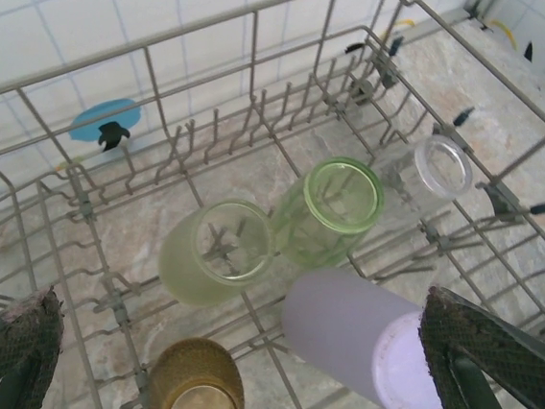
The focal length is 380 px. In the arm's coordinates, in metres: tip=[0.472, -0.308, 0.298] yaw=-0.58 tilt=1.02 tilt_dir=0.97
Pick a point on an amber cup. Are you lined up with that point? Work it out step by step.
Amber cup: at (195, 375)
Going straight down, the gripper lands at: (233, 371)
Offset right in the picture ≈ -0.025 m
Offset up in the picture ≈ -0.004 m
Picture right, in the arm's axes = (cos(yaw), sin(yaw)) = (cos(-0.58), sin(-0.58)) = (0.836, -0.548)
Picture up, in the arm's axes = (-sin(yaw), cos(yaw)) = (0.548, 0.836)
Move = offset right × picture right + offset up × picture up = -0.025 × (0.836, -0.548) + (-0.004) × (0.548, 0.836) = (-0.023, 0.010) m
Goal = tip + move = (0.472, -0.308) + (-0.023, 0.010) = (0.449, -0.298) m
Length of the move = √((-0.023)² + 0.010²) = 0.025 m
Lined up (within 0.02 m)? 0.025 ≥ 0.02, so no
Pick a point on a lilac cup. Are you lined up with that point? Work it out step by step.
Lilac cup: at (353, 330)
Going straight down, the gripper lands at: (233, 371)
Offset right in the picture ≈ 0.073 m
Offset up in the picture ≈ 0.019 m
Picture right, in the arm's axes = (cos(yaw), sin(yaw)) = (cos(-0.58), sin(-0.58)) = (0.836, -0.548)
Picture up, in the arm's axes = (-sin(yaw), cos(yaw)) = (0.548, 0.836)
Move = offset right × picture right + offset up × picture up = 0.073 × (0.836, -0.548) + 0.019 × (0.548, 0.836) = (0.071, -0.024) m
Goal = tip + move = (0.472, -0.308) + (0.071, -0.024) = (0.543, -0.332) m
Length of the move = √(0.071² + (-0.024)²) = 0.075 m
Lined up (within 0.02 m)? 0.075 ≥ 0.02, so no
